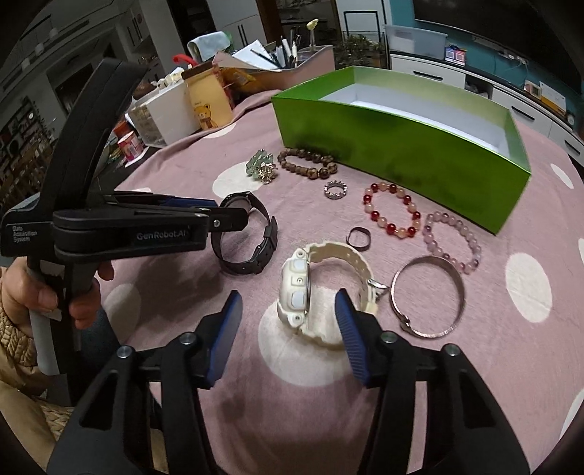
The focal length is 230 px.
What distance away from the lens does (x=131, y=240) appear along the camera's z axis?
8.6cm

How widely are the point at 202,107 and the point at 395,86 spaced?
1.124 ft

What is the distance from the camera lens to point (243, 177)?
0.846ft

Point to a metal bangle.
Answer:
(427, 296)

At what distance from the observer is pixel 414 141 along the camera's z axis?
0.501ft

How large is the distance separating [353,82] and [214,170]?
286 mm

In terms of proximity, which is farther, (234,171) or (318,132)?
(234,171)

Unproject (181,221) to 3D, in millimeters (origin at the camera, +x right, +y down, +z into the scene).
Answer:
(-52, -8, 101)

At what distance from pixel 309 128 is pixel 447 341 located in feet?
0.780

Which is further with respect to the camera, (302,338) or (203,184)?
(203,184)

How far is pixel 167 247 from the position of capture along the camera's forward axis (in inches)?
3.90

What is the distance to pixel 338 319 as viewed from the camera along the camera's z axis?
0.370 feet

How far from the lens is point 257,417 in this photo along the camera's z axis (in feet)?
0.348

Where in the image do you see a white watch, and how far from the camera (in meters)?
(295,288), 0.116 meters

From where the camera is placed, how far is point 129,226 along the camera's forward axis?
8.1 centimetres

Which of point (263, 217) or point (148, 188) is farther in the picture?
point (148, 188)

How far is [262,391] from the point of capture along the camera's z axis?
0.384ft

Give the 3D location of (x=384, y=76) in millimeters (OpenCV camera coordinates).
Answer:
(158, -263, 275)

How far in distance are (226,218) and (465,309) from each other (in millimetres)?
187
